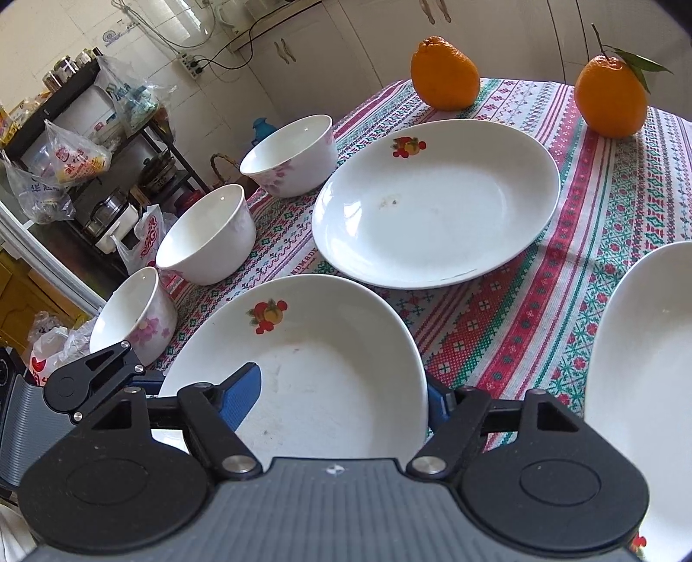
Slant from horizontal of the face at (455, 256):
8 degrees
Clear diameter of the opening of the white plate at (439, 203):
17.1 centimetres
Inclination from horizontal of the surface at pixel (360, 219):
30 degrees
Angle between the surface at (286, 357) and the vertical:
84 degrees
